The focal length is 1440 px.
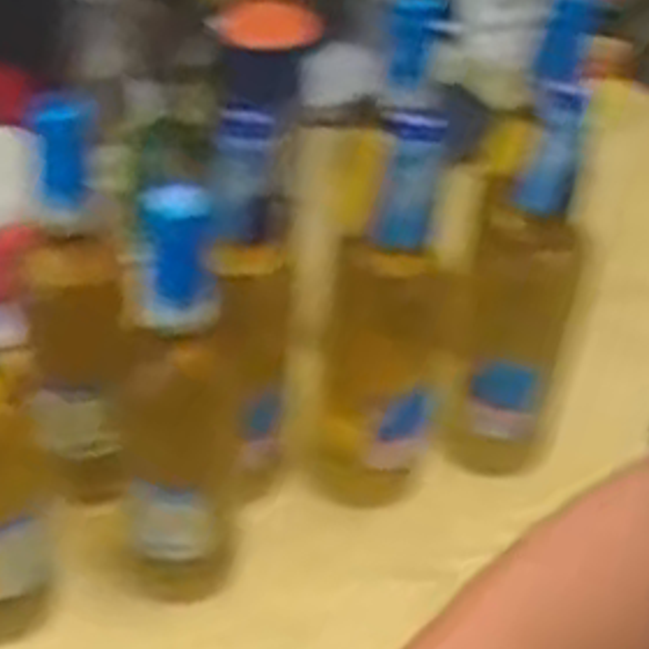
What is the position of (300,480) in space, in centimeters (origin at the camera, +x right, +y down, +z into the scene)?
(-1.6, 10.1, 92.9)

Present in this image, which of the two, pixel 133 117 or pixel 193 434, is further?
pixel 133 117

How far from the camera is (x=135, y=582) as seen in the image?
2.837 feet

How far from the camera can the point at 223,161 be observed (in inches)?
29.86

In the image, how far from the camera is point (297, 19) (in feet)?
3.300

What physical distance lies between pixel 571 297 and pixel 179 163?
1.061 feet

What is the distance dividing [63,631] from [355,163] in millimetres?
346

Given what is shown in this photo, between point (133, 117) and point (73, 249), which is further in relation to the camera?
point (133, 117)

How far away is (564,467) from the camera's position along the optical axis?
3.143 ft

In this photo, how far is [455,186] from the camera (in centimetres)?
109.6

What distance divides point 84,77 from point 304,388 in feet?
0.961

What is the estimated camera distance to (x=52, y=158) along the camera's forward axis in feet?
2.504

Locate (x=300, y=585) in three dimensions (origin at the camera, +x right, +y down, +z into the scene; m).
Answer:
(-0.015, 0.158, 0.875)

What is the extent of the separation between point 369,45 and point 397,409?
473 mm

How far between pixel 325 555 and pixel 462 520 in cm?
9.6

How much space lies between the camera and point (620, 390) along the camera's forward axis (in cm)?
96.0

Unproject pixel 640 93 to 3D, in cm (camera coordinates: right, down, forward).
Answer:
(26.4, -19.4, 123.9)

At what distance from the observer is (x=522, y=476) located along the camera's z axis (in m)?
0.946

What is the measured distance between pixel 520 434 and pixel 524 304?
0.091 m

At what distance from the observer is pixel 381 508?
91.1 cm
